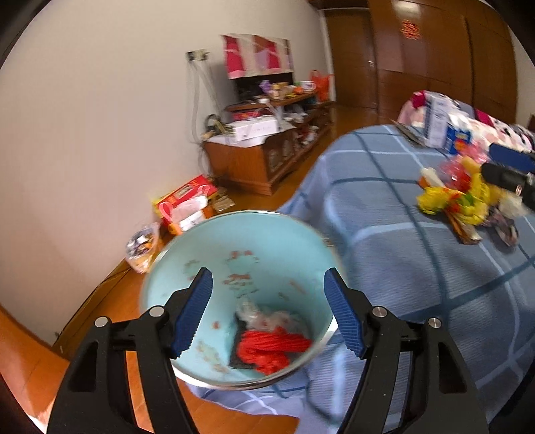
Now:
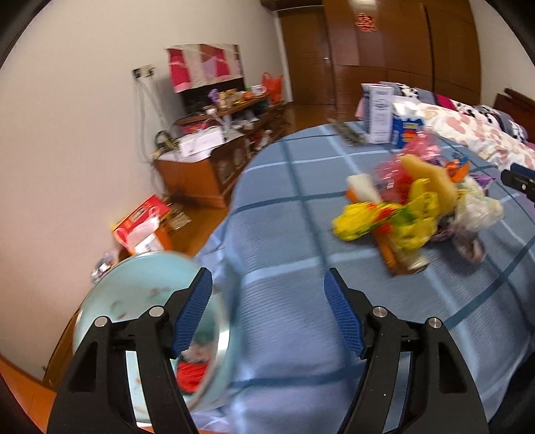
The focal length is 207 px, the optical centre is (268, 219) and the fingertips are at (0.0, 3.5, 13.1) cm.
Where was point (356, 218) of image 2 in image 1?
[436, 197]
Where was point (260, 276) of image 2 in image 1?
[369, 233]
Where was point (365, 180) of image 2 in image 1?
[433, 173]
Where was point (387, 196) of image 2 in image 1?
[450, 187]
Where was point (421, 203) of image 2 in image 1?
[478, 190]
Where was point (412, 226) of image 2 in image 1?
[474, 207]
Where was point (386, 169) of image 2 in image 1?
[448, 167]
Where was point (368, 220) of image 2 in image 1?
[444, 199]
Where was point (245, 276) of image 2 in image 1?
[355, 233]
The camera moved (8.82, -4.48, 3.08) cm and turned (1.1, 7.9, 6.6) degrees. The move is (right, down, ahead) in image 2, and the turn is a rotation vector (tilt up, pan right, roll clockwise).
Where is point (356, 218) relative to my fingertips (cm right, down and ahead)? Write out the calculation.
In image 1: (436, 197)
Lens distortion: too large to triangulate
Estimated depth ≈ 19.0 cm
Right of the camera ≈ 8.7 cm
Down from the camera ≈ -0.1 cm
Offset = (right, down, depth) − fingertips = (8.7, -0.1, 19.0) − (0.0, 3.5, 13.1) = (8.7, -3.6, 5.9) cm
Between the fingers? no
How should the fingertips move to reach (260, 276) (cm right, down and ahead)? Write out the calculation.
In image 1: (369, 233)
Lens distortion: too large to triangulate
Estimated depth ≈ 18.2 cm
Right of the camera = (x − centre x) × depth / focal length = (260 − 268) × 18.2 / 207 = -0.7 cm
Down from the camera = (y − centre y) × depth / focal length = (276 − 219) × 18.2 / 207 = 5.0 cm
Offset = (right, down, depth) − fingertips = (-0.7, 5.0, 18.2) − (0.0, 3.5, 13.1) = (-0.7, 1.5, 5.1) cm
Between the fingers? no
